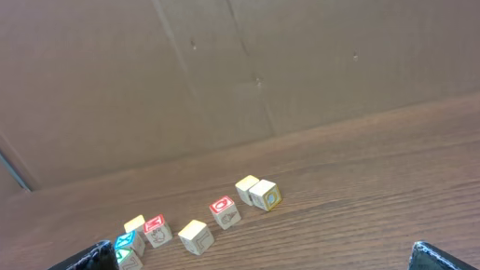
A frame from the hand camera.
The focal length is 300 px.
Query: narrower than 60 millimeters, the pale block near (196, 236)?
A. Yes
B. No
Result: A
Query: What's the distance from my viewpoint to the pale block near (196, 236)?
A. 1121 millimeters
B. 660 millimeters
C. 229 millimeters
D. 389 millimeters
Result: D
